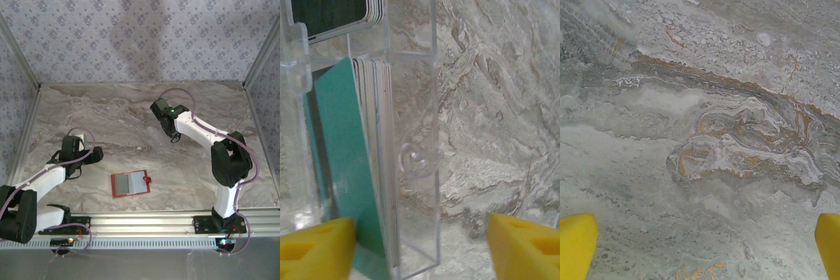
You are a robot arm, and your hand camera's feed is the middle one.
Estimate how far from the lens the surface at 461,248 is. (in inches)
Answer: 10.5 inches
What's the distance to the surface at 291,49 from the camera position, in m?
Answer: 0.149 meters
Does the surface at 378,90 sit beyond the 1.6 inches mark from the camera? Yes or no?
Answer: Yes
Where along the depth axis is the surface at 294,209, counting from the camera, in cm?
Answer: 16.2 centimeters
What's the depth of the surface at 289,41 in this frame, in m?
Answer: 0.148 meters
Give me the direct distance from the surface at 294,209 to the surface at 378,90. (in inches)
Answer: 5.0 inches
